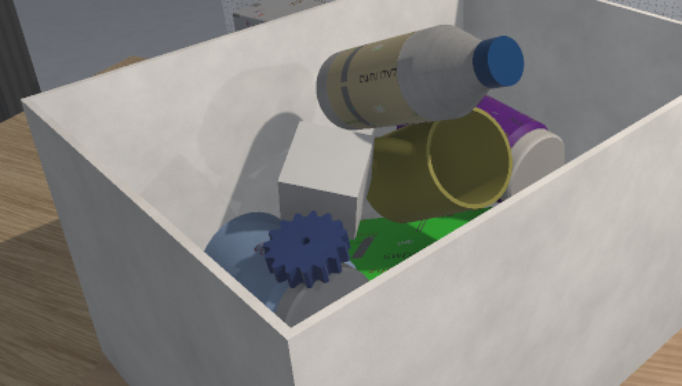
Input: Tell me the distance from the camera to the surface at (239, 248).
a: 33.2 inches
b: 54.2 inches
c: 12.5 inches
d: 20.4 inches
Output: d
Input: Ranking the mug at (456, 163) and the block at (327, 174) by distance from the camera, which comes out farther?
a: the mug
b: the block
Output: a
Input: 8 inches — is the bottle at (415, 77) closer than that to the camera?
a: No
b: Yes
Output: a
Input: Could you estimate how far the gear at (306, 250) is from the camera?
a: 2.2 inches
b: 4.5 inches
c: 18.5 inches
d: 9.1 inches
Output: c
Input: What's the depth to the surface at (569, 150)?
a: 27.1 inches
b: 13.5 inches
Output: a
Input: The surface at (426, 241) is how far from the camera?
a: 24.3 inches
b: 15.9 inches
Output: a
